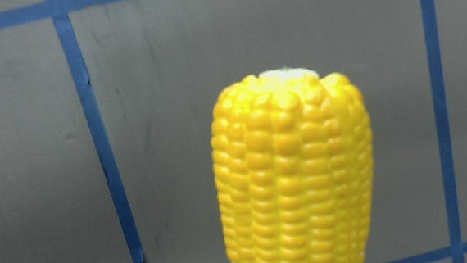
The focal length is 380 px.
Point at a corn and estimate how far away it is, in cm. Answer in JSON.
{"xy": [292, 138], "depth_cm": 9.0}
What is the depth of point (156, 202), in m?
0.27
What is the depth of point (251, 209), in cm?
10.2
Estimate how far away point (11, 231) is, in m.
0.27
